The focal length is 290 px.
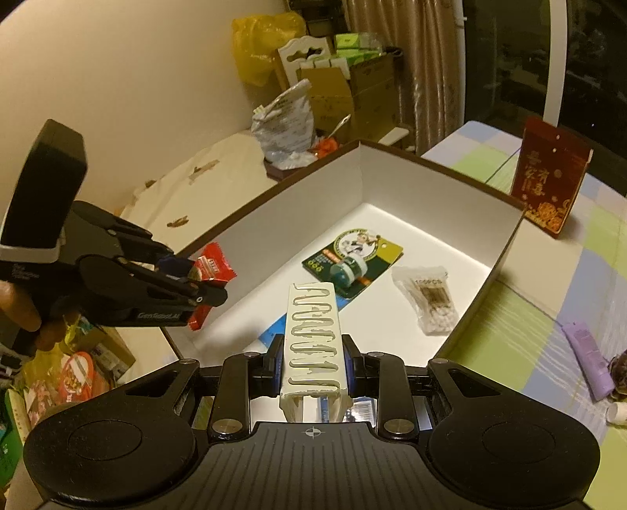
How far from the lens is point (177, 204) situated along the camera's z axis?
1151 millimetres

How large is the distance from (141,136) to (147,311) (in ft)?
4.808

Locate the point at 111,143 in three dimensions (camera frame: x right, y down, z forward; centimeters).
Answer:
(-97.6, -63.4, 110.1)

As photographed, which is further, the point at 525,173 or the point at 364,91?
the point at 364,91

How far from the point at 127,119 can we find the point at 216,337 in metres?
1.356

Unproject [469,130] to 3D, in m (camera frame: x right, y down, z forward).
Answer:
(0.393, -0.345, 0.576)

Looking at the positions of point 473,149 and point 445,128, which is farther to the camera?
point 445,128

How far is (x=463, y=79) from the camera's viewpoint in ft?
4.408

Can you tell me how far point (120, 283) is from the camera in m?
0.143

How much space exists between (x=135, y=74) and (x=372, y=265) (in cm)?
143.6

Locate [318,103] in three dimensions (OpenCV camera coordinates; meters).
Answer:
(0.040, -0.708, 1.088)

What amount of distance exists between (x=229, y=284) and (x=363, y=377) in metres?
0.288

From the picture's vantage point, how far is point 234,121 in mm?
1476

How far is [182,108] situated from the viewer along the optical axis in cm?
123.9

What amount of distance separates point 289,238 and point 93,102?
1.350 m

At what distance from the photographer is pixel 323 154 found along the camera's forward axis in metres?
1.038

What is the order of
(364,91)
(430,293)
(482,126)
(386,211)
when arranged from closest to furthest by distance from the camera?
(430,293) < (386,211) < (482,126) < (364,91)

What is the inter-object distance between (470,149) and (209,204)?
931 millimetres

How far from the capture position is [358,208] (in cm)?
45.6

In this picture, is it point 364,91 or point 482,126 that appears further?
point 364,91

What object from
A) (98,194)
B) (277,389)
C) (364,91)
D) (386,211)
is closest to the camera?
(277,389)

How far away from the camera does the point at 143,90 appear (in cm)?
105.3

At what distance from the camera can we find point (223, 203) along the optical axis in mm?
1073
